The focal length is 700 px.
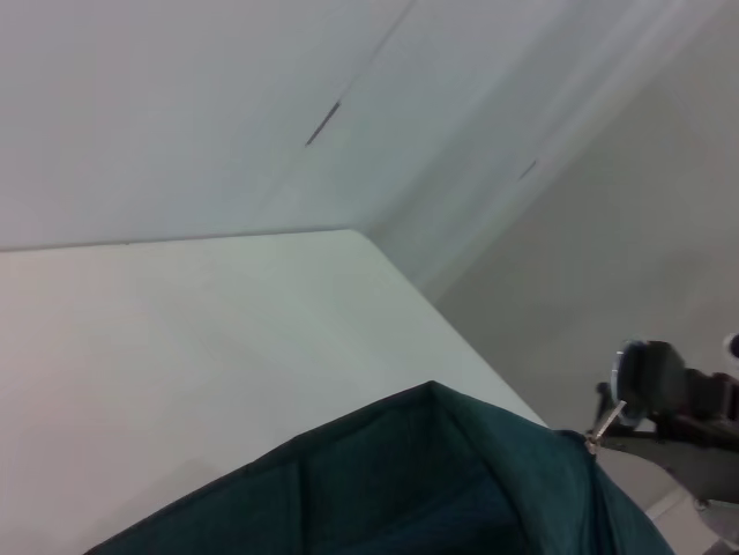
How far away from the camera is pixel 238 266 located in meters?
0.57

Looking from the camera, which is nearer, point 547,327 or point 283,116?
point 283,116

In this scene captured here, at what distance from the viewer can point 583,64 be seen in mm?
962

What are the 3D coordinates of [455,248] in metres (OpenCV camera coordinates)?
(0.176, -0.062, 1.326)

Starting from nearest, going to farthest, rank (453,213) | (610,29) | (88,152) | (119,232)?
(88,152) → (119,232) → (610,29) → (453,213)

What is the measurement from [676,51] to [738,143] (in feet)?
0.74

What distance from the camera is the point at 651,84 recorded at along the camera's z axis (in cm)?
144.4

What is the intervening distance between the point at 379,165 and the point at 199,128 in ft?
0.96

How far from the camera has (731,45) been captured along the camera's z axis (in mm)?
1390

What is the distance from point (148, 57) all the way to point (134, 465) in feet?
0.69

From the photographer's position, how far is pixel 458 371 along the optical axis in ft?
2.40

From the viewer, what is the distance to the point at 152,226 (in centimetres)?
49.9

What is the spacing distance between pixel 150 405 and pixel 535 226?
1284 millimetres

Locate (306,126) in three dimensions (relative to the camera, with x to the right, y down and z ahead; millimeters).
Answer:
(-43, -119, 544)

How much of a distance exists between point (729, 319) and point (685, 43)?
1.878 feet

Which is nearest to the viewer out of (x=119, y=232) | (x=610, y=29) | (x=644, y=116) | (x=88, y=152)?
(x=88, y=152)

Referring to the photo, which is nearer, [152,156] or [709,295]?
[152,156]

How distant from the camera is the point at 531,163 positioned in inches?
48.12

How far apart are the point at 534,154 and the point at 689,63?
0.49 m

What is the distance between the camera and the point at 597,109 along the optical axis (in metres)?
1.26

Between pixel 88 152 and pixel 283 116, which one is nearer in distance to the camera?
pixel 88 152

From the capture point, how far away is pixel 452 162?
881 millimetres

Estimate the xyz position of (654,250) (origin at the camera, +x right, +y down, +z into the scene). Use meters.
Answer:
(0.619, -0.065, 1.506)
